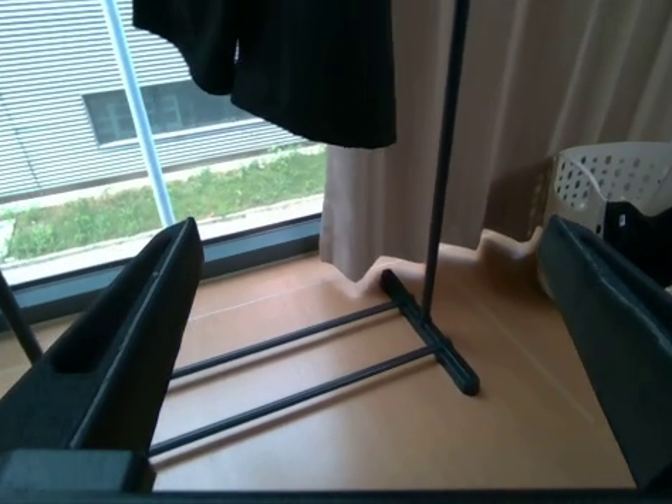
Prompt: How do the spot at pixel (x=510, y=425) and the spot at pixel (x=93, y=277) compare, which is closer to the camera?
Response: the spot at pixel (x=510, y=425)

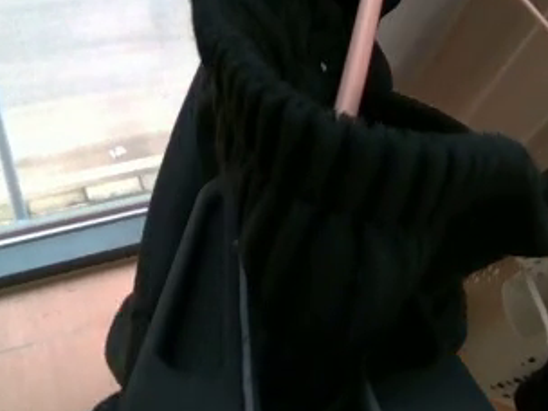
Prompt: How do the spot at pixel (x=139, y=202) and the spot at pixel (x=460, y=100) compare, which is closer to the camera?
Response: the spot at pixel (x=460, y=100)

